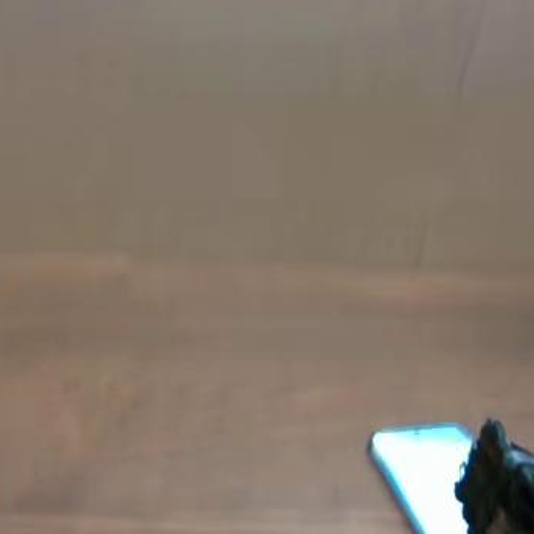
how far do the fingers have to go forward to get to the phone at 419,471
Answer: Estimated 17.6 cm.
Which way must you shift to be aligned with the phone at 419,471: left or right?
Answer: Right, judging by the image.
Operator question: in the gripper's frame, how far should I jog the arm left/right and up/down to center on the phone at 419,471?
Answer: It's 12.5 cm right and 19.1 cm down in the gripper's frame.
